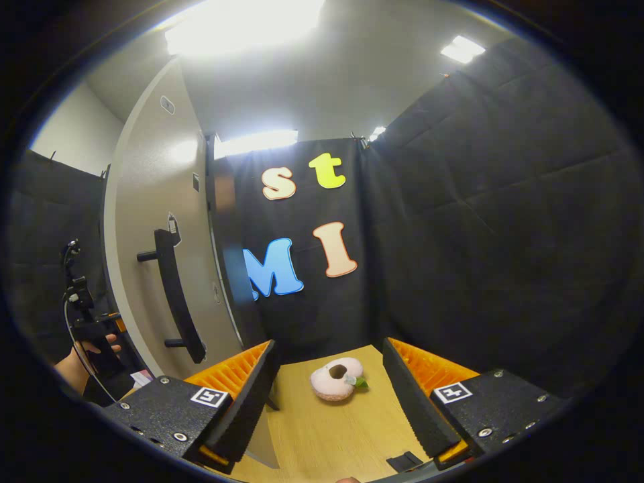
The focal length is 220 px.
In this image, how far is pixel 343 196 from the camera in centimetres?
116.5

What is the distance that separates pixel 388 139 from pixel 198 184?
95.7cm

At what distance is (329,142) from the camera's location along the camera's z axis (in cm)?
126.7

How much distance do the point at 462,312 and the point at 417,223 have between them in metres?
0.45

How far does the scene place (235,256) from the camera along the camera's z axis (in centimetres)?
57.0

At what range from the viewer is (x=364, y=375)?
0.62 metres

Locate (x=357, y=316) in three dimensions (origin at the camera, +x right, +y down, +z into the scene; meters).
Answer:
(0.173, 0.420, 1.002)

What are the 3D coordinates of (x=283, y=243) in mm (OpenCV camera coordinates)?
(-192, 13, 1063)

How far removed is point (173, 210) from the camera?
0.27m

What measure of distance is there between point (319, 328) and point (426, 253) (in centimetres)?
63.5

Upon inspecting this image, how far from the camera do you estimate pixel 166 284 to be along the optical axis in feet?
0.46

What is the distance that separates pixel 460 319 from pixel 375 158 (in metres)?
1.00

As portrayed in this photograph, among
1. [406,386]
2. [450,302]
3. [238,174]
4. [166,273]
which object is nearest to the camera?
[406,386]

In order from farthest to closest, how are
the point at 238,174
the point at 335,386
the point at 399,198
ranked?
the point at 238,174 → the point at 399,198 → the point at 335,386

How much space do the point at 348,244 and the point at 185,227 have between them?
0.86 meters

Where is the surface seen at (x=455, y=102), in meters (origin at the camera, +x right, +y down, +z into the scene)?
(0.507, -0.614, 0.544)

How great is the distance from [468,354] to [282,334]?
2.740ft

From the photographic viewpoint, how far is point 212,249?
449mm

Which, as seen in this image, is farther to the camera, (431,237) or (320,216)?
(320,216)

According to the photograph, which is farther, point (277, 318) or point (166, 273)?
point (277, 318)

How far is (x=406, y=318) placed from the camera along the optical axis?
89.6 cm

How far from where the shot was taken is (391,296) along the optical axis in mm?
999
